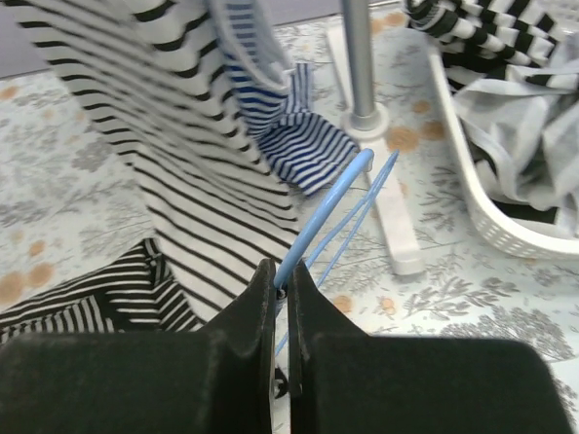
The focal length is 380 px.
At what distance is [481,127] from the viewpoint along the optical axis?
33.0cm

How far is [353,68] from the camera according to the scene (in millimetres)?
368

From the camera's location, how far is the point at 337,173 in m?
0.427

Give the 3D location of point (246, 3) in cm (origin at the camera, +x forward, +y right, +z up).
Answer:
(21.9, -2.5, 12.3)

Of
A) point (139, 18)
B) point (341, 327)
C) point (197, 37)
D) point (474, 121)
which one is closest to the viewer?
point (341, 327)

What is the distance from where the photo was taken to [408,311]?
365mm

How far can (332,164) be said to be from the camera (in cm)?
42.9

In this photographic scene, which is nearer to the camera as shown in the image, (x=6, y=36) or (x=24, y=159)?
(x=24, y=159)

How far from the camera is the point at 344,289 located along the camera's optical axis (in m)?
0.384

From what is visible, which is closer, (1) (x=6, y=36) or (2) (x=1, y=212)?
(2) (x=1, y=212)

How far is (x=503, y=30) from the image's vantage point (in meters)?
0.414

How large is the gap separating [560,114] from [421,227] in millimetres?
155

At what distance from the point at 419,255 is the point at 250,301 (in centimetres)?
30.0

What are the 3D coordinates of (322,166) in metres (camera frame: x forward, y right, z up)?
(0.428, 0.036, 0.056)

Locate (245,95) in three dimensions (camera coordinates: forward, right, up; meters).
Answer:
(0.267, -0.031, 0.085)

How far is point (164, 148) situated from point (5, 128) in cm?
34.3

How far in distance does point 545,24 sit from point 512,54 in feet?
0.301

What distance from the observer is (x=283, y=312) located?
9.1 centimetres

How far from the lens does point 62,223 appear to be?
0.475 meters

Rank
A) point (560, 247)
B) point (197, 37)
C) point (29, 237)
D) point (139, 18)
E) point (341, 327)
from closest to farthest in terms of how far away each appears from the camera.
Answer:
point (341, 327) < point (139, 18) < point (197, 37) < point (560, 247) < point (29, 237)

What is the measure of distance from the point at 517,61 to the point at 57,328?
528 millimetres

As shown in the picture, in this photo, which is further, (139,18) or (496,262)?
(496,262)

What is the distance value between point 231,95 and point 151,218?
24.7 cm
